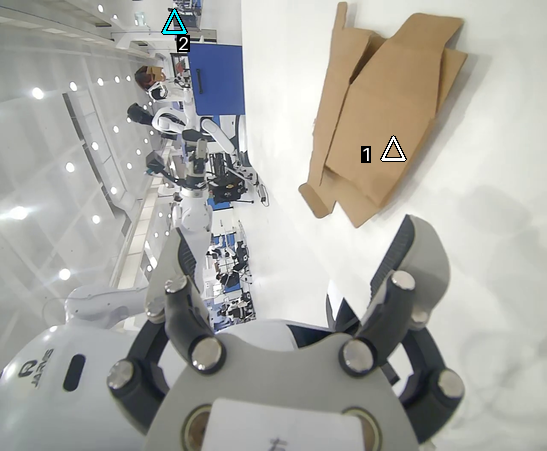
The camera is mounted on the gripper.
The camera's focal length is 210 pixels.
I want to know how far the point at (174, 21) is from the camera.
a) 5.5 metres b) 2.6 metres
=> a
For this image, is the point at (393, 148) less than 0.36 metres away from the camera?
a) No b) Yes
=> b
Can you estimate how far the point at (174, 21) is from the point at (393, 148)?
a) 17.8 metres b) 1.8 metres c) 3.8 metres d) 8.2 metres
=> d
